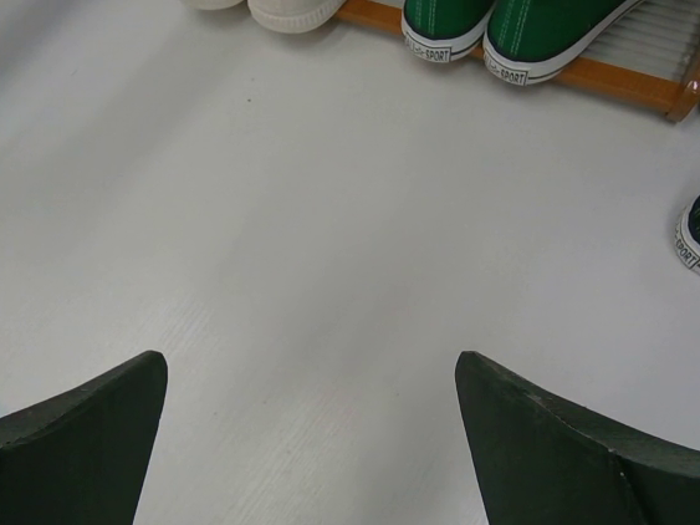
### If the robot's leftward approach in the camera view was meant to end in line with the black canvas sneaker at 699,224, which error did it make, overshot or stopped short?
overshot

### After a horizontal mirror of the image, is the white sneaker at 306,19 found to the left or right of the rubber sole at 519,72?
right

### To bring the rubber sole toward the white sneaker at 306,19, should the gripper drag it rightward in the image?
no

